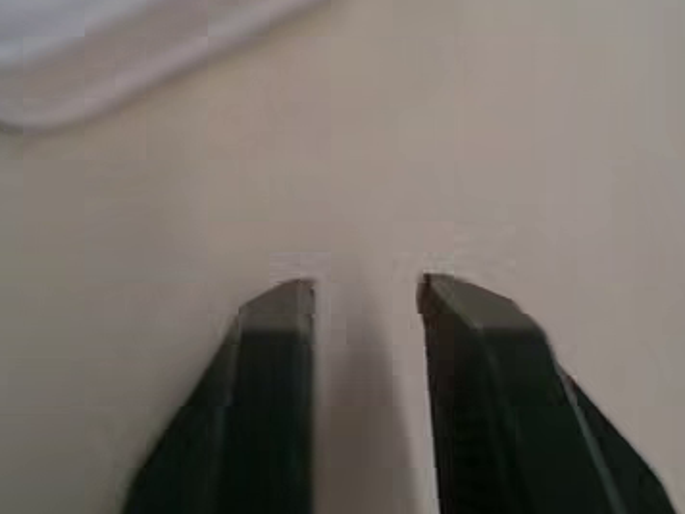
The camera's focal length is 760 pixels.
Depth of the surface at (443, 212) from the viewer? 120mm
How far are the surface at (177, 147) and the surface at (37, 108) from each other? 21mm
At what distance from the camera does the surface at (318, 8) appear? 129mm
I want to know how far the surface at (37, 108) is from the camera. 105mm
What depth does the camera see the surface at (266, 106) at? 121mm
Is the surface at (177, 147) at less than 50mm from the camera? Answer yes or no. No
